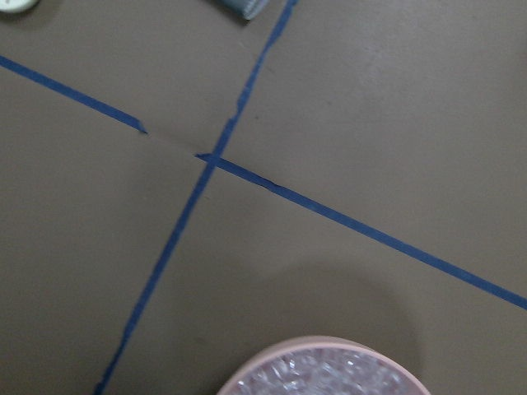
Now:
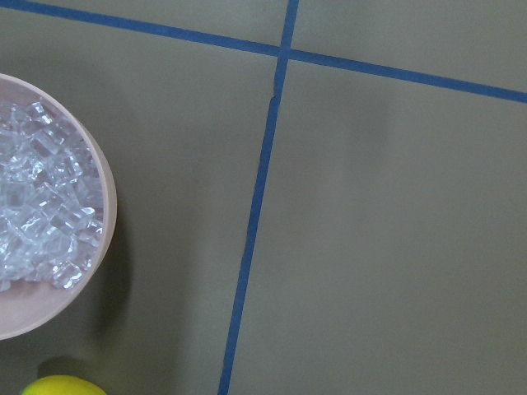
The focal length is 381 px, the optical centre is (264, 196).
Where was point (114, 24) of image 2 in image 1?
[348, 219]
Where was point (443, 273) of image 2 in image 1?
out of view
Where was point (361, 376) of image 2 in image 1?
out of view
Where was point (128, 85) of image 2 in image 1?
[345, 278]
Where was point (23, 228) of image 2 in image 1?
out of view
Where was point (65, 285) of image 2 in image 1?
out of view
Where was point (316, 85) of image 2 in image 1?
[516, 325]
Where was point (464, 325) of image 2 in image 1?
out of view
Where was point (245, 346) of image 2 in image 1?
out of view
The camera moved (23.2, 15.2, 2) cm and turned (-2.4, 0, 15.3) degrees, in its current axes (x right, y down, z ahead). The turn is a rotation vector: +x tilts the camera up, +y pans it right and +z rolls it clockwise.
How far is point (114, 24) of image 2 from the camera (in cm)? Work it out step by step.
Same point in image 1: (348, 219)
Lens distortion: small
Without the rotation = (348, 219) rotated by (2.4, 0, -15.3) degrees = (349, 180)
Shift in x = 349 - 114 = 235 px
Pixels from centre = 349 - 264 = 85 px
Depth = (focal length × move right - pixels from centre × move ahead) / shift = (381 × 23.2 - 85 × 2) / 235 = (8839.2 - 170) / 235 = 8669.2 / 235 = 36.9 cm
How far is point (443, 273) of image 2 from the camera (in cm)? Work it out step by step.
Same point in image 1: out of view, so can't triangulate
Estimated depth ≈ 38.4 cm
